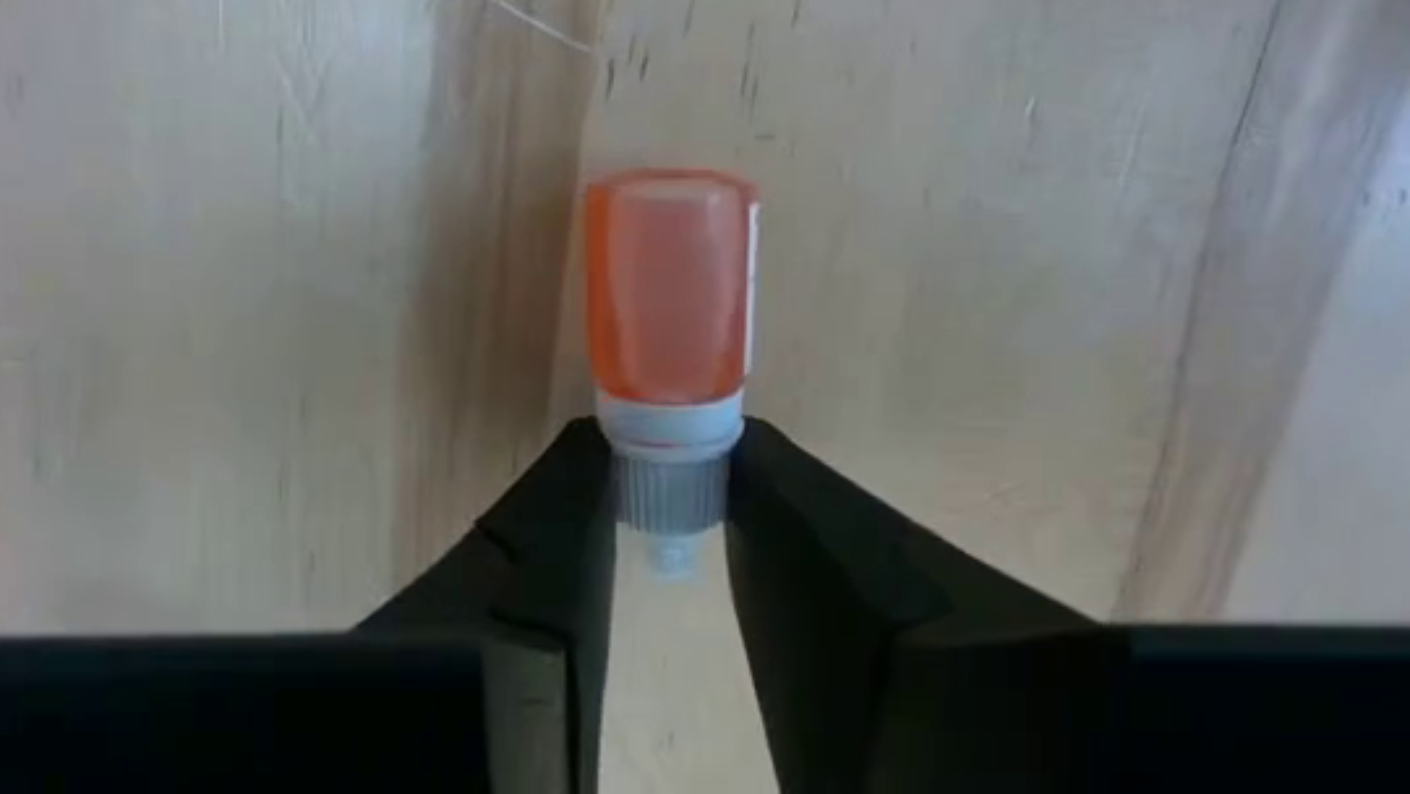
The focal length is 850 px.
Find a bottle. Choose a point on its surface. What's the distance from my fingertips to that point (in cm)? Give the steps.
Where the fingertips would meet: pixel (687, 463), depth ≈ 10.9 cm
Bottle: pixel (669, 218), depth ≈ 9.3 cm
Forward = object depth − fingertip depth = 9.3 − 10.9 = -1.6 cm
Right of the fingertips ≈ -0.3 cm
Down from the fingertips ≈ -2.9 cm
Distance = √(forward² + right² + down²) = √((-1.6)² + (-0.3)² + (-2.9)²) = 3.3 cm
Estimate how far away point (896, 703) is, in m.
0.057
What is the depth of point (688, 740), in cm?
12.4
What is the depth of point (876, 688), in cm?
6.0
